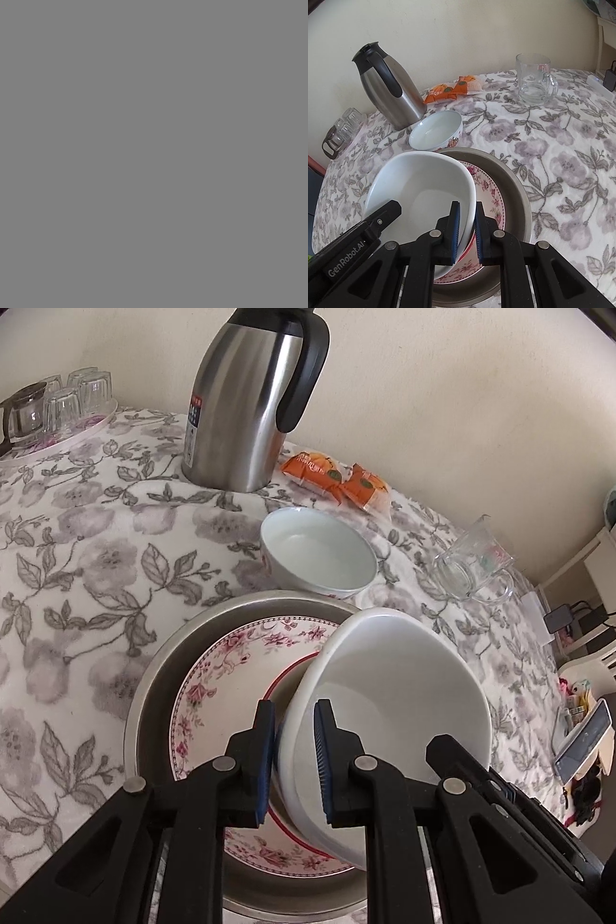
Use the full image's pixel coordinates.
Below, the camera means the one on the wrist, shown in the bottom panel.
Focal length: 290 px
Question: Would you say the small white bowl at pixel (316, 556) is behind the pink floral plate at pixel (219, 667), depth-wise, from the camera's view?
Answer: Yes

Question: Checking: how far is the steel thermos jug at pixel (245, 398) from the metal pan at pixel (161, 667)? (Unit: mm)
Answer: 267 mm

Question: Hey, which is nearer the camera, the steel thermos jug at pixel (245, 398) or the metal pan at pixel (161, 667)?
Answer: The metal pan

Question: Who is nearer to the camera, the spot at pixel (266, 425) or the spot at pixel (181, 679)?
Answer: The spot at pixel (181, 679)

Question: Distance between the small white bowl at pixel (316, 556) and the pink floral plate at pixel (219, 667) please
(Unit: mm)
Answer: 154 mm

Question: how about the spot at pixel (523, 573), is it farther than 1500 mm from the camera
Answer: No

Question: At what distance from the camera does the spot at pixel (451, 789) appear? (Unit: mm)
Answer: 62 mm

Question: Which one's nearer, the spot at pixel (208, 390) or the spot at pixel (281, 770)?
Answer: The spot at pixel (281, 770)

